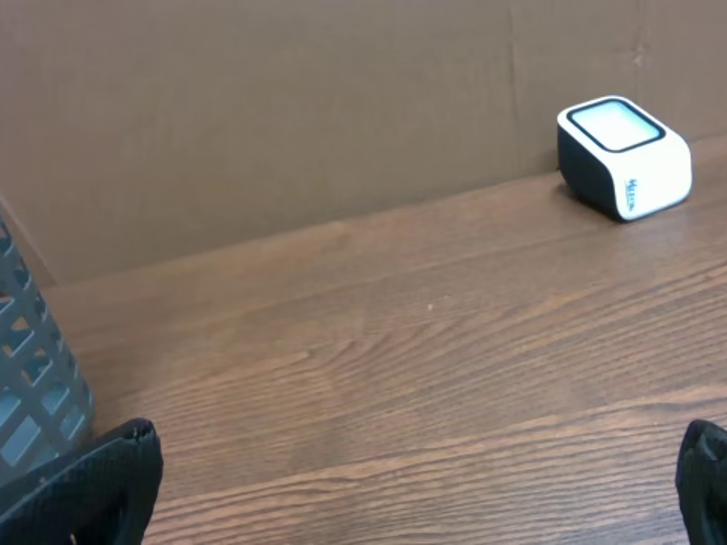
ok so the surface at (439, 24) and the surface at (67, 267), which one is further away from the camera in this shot surface at (67, 267)
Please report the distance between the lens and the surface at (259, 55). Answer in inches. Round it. 22
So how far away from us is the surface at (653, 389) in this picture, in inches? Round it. 11
